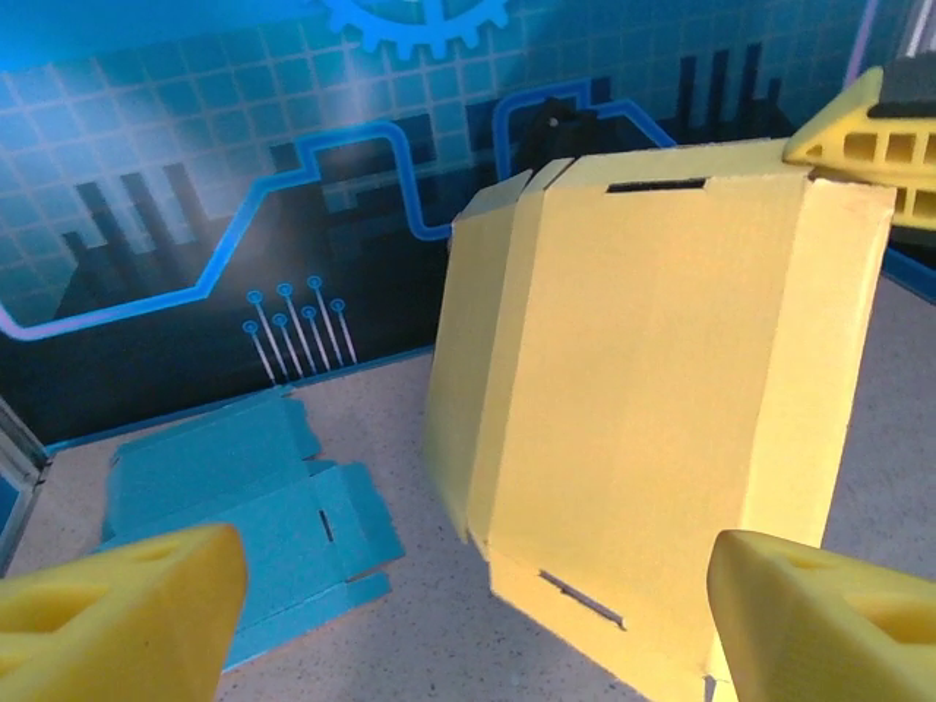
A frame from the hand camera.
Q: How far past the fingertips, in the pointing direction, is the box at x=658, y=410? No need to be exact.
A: About 5 in, forward only.
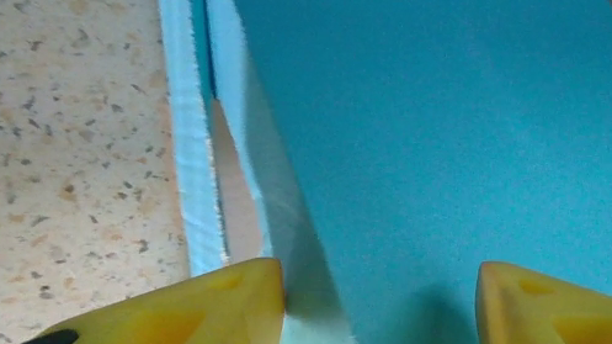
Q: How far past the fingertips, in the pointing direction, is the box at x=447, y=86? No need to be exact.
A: About 2 in, forward only.
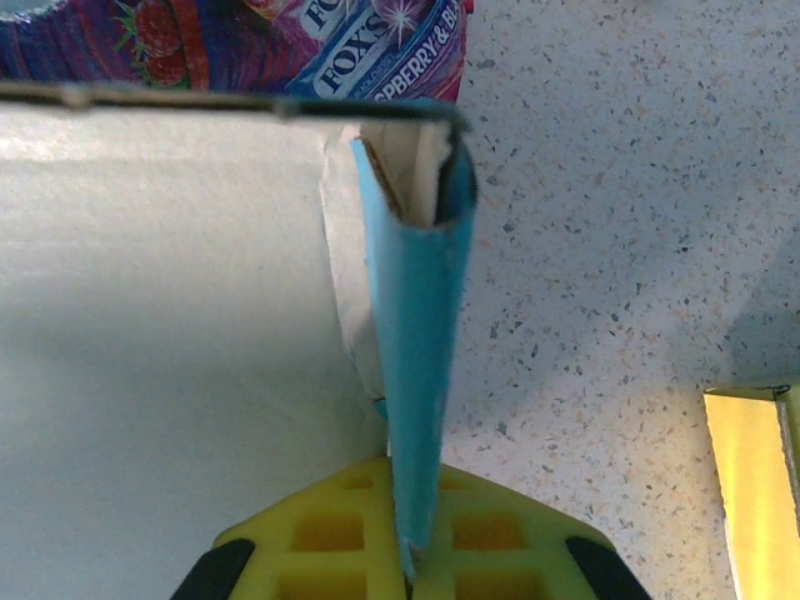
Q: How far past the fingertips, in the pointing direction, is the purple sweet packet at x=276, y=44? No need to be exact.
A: About 3 in, forward only.
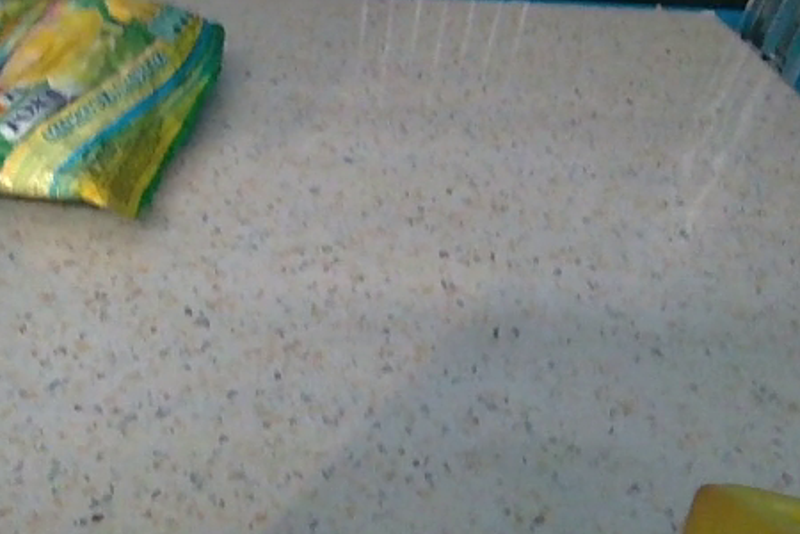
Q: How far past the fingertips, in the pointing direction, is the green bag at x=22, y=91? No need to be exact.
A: About 7 in, forward only.
